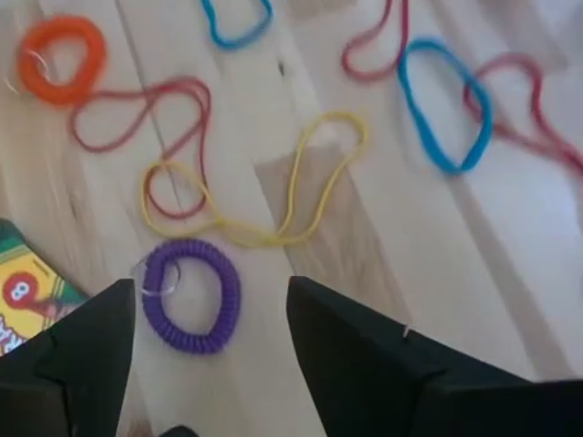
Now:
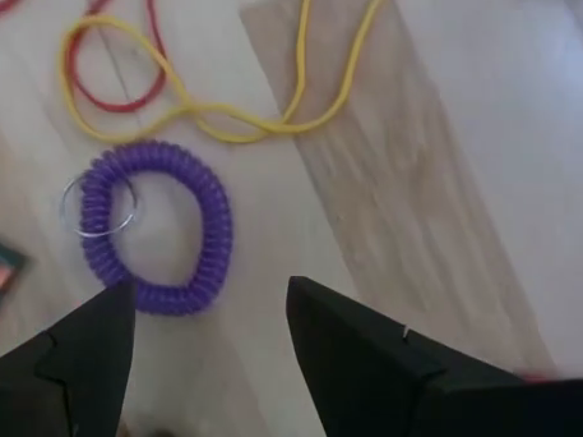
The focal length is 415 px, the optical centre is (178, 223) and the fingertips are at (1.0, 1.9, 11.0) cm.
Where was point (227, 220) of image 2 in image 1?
[237, 295]
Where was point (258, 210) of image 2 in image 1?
[258, 292]
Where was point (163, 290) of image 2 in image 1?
[192, 336]
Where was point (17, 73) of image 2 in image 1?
[112, 187]
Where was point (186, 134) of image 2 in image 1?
[216, 237]
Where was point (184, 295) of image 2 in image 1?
[205, 340]
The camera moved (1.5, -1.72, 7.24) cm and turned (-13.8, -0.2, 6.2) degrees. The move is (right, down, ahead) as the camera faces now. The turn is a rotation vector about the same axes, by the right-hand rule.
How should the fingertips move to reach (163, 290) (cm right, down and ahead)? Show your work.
In image 1: (192, 336)
Lens distortion: small
Without the rotation = (192, 336) rotated by (13.8, 0.2, -6.2) degrees = (199, 231)
Parallax in y = 231 - 290 = -59 px
Pixels from centre = 231 - 223 = 8 px
Depth = (focal length × move down - pixels from centre × move ahead) / parallax = (415 × (-1.72) - 8 × 7.24) / (-59) = (-713.8 - 57.92) / (-59) = -771.72 / (-59) = 13.1 cm
Right of the camera = (x - centre x) × depth / focal length = (163 - 178) × 13.1 / 415 = -0.5 cm
Down from the camera = (y - centre y) × depth / focal length = (290 - 223) × 13.1 / 415 = 2.1 cm
From the fingertips = (right, down, depth) - fingertips = (-0.5, 2.1, 13.1) - (1.0, 1.9, 11.0) = (-1.5, 0.2, 2.1) cm
Would closing now pinch that exact spot? no
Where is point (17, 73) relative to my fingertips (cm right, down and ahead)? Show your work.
In image 1: (112, 187)
Lens distortion: small
Without the rotation = (112, 187) rotated by (13.8, 0.2, -6.2) degrees = (101, 90)
Parallax in x = 101 - 17 = 84 px
Pixels from centre = 101 - 178 = -77 px
Depth = (focal length × move right - pixels from centre × move ahead) / parallax = (415 × 1.5 - (-77) × 7.24) / 84 = (622.5 - (-557.48)) / 84 = 1179.98 / 84 = 14.0 cm
Right of the camera = (x - centre x) × depth / focal length = (17 - 178) × 14.0 / 415 = -5.4 cm
Down from the camera = (y - centre y) × depth / focal length = (73 - 223) × 14.0 / 415 = -5.1 cm
From the fingertips = (right, down, depth) - fingertips = (-5.4, -5.1, 14.0) - (1.0, 1.9, 11.0) = (-6.4, -7.0, 3.0) cm
Would closing now pinch that exact spot? no
